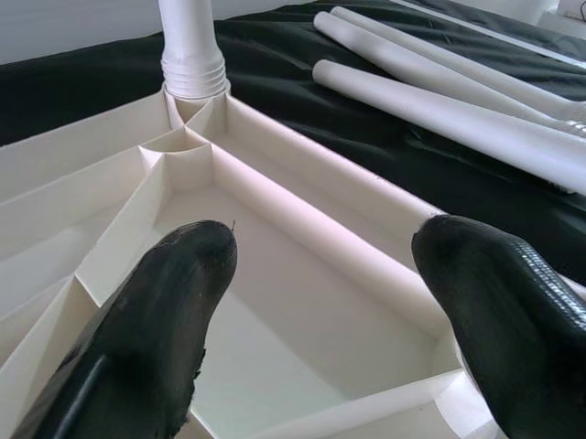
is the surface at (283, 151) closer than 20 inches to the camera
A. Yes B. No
A

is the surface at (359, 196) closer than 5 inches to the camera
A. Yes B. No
B

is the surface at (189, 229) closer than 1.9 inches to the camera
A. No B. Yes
A

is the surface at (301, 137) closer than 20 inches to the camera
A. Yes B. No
A

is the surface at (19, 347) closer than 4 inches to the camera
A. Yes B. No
B

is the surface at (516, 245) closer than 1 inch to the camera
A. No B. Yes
A

